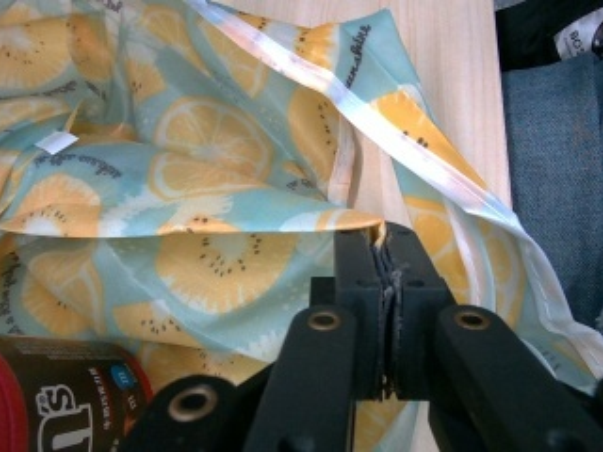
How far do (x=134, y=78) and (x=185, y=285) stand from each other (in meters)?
0.11

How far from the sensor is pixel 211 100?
0.19 m

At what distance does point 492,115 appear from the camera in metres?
0.17

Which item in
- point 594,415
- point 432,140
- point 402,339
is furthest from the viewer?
point 432,140

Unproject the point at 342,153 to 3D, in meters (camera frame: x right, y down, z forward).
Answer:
(0.018, -0.031, 0.174)

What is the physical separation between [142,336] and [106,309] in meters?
0.02

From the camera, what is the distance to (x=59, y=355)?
0.12 meters

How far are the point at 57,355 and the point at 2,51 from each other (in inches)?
6.73

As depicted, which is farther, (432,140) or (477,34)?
(477,34)

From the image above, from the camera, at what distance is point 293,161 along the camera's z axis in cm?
18.6

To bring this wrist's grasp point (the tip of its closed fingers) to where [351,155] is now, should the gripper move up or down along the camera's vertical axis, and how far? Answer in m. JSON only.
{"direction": "up", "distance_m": 0.038}

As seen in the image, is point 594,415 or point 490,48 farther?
point 490,48

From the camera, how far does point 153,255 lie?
6.45 inches

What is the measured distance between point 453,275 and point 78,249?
5.75 inches

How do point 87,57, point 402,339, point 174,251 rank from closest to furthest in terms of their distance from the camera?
point 402,339, point 174,251, point 87,57

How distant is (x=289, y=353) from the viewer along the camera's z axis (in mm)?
64

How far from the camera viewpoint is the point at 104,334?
16.9 centimetres

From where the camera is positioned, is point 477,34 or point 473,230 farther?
point 477,34

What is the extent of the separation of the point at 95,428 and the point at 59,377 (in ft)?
0.06

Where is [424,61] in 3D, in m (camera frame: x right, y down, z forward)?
(0.057, -0.076, 0.183)

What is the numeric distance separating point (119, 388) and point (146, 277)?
4.4 centimetres

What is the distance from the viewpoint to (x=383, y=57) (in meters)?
0.14

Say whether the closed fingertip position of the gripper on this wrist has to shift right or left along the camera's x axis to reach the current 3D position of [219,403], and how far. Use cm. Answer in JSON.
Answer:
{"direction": "left", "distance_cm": 3.1}

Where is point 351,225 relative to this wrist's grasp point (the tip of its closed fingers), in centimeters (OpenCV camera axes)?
(-0.6, -0.8, 0.4)

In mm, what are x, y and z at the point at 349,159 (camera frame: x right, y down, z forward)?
(21, -29, 174)

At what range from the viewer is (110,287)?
0.16 metres

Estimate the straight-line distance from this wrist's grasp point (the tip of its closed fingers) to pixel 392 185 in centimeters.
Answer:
6.5
